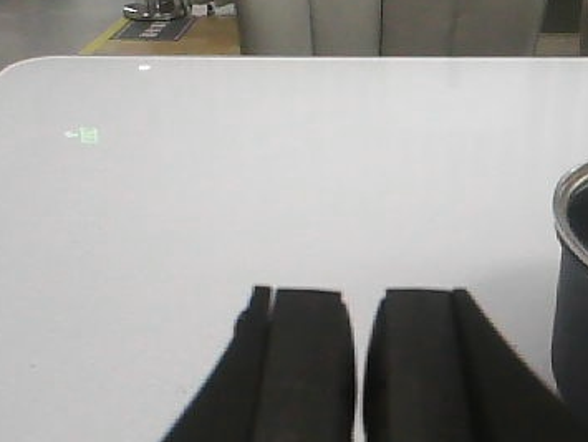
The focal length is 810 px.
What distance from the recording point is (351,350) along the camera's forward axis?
0.322 feet

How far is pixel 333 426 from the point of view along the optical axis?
85 millimetres

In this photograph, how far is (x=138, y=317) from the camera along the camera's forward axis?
45.6 centimetres

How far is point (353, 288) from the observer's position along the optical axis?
0.471 m

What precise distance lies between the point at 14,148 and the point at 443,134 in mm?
344

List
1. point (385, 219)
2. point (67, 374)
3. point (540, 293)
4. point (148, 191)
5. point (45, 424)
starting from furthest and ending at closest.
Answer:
point (148, 191)
point (385, 219)
point (540, 293)
point (67, 374)
point (45, 424)

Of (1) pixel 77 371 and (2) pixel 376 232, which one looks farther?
(2) pixel 376 232

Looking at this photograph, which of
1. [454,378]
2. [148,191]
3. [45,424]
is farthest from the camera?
[148,191]

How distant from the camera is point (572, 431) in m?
0.078

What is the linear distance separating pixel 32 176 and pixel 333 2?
2.561 feet

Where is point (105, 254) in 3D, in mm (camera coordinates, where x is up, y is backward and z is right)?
(-20, -515, -115)

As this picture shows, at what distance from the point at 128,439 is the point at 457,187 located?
0.307 meters

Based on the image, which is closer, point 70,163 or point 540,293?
point 540,293

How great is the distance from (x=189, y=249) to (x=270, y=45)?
77.6 centimetres

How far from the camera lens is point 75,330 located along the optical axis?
0.447 metres

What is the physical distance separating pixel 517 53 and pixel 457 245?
0.787m

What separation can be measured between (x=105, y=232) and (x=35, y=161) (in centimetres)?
13.2

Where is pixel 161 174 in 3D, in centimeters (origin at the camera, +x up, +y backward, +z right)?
(3.5, -61.5, -9.8)

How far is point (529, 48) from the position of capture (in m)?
1.200

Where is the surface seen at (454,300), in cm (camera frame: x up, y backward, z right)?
(-1.0, -10.6, 2.1)

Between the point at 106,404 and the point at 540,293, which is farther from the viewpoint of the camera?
the point at 540,293

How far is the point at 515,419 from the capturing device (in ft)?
0.263

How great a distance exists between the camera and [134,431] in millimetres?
379
